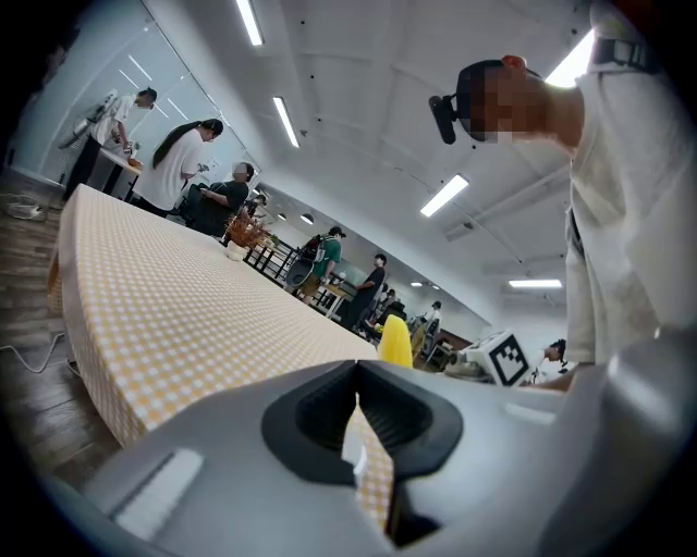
**Taking the spot at pixel (350, 157) as the closer one, how much farther is the spot at pixel (412, 301)? A rough figure will do.**
1.7 m

**Looking at this photo, what's the depth of the spot at pixel (501, 250)? A rough figure will do.**
3.1 m

**Where along the depth axis is the spot at pixel (259, 330), counting from the camera? A rough figure will do.**
0.4 m

**Where along the depth axis is the spot at pixel (257, 237), counting from the camera? A rough figure will do.**
0.8 m

